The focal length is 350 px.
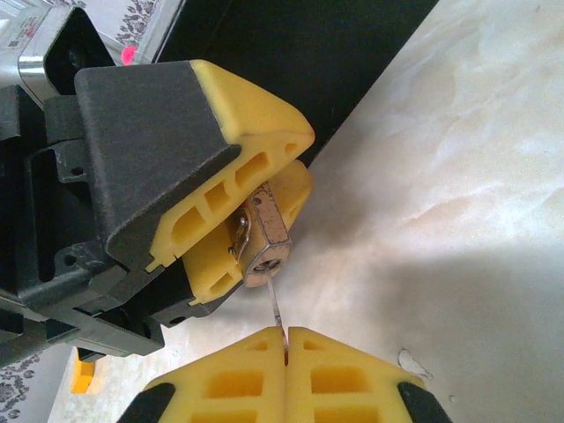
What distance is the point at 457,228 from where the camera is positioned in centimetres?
10.3

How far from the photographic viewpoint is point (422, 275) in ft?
0.353

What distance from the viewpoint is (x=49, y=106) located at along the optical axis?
0.334 feet

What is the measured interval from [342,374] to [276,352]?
15mm

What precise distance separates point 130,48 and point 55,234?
0.420 metres

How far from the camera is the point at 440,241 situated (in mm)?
107

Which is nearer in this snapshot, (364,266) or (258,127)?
(258,127)

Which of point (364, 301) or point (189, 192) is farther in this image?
point (364, 301)

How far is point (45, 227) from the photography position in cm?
8.5

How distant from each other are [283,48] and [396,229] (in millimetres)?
78

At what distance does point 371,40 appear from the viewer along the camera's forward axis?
14.0cm

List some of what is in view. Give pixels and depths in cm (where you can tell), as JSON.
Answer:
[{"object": "thin silvery key", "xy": [276, 308]}, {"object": "tiny brass padlock", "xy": [264, 236], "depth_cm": 10.7}]

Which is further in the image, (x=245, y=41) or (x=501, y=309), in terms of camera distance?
(x=245, y=41)

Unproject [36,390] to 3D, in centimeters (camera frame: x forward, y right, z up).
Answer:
(57.3, -41.0, -29.3)

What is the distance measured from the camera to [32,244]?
0.081m

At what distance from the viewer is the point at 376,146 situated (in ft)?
0.469

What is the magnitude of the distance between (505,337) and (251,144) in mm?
79

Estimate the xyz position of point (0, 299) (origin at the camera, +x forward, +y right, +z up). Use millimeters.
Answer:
(74, -61, -18)
